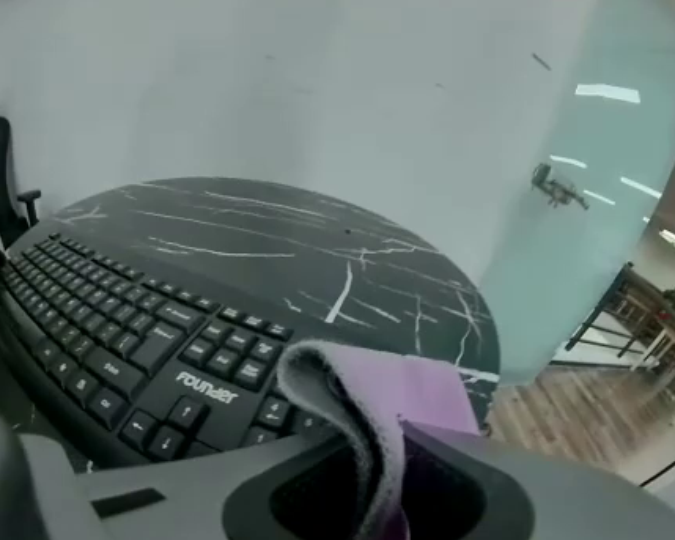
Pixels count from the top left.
(1) Range to the surface at [485, 147] in inches? Answer in JSON.
Solution: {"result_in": 25.6}
(2) From where this photo was taken, how far away is the surface at [425, 287] in inches? Answer in JSON.
Solution: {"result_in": 13.4}
(3) camera to the surface at [328, 207] distance pls
(Unit: inches) Answer in JSON.
Solution: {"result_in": 24.2}
(4) Out of the surface at [460, 343] and the surface at [430, 194], which one is the farther away? Answer in JSON.
Solution: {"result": "surface at [430, 194]"}
(5) How far away does the surface at [571, 147] sit from the point where this was shot in inches? Answer in JSON.
Solution: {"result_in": 23.4}
(6) How far apart, point to point, are the surface at [485, 147] and the surface at [460, 343] in inches? Answer in JSON.
Solution: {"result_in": 28.6}
(7) distance from camera to the surface at [504, 320] in inches? Answer in JSON.
Solution: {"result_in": 32.2}
